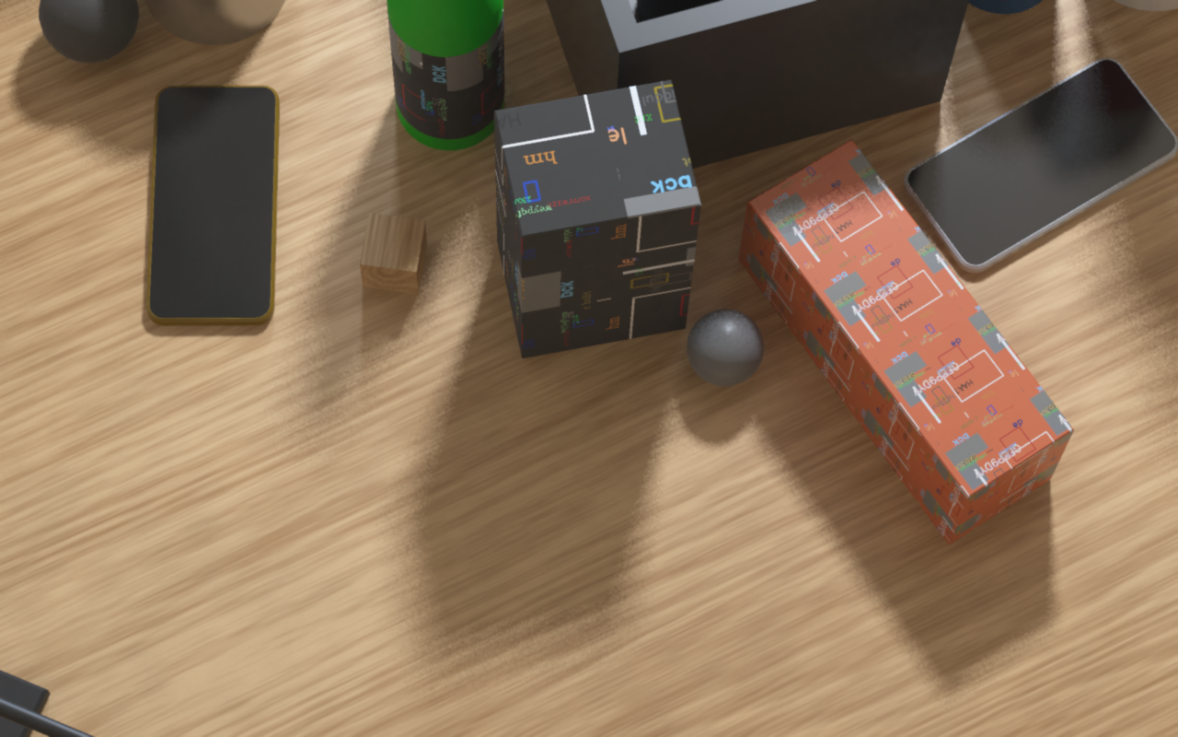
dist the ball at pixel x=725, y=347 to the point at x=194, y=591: 0.32 meters
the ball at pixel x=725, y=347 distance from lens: 1.67 meters
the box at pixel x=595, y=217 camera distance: 1.56 meters
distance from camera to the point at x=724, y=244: 1.74 meters
